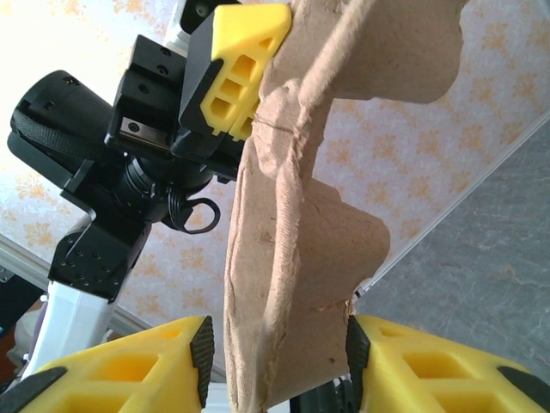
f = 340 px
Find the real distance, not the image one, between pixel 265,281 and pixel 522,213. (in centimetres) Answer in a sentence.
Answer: Pixel 265,281 and pixel 522,213 sit about 57.3 centimetres from each other.
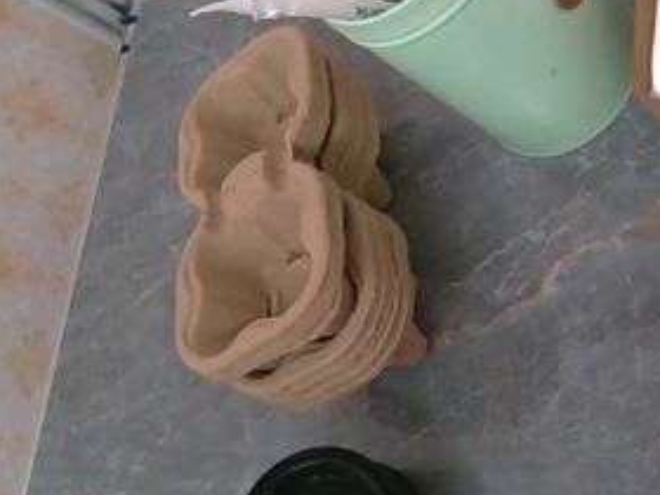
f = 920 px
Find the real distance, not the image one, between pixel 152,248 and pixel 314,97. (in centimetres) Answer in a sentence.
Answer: Pixel 152,248 and pixel 314,97 sit about 27.5 centimetres from each other.
